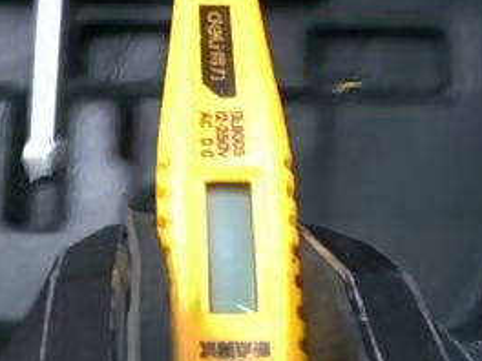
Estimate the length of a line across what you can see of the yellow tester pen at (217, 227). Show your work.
Physical size: about 1.6 cm
Endpoints: (160, 231), (296, 223)
Size in the image = sqrt((296 - 160)^2 + (231 - 223)^2) = 136 px
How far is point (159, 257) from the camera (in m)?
0.076
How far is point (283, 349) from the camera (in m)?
0.081
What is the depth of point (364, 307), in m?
0.069
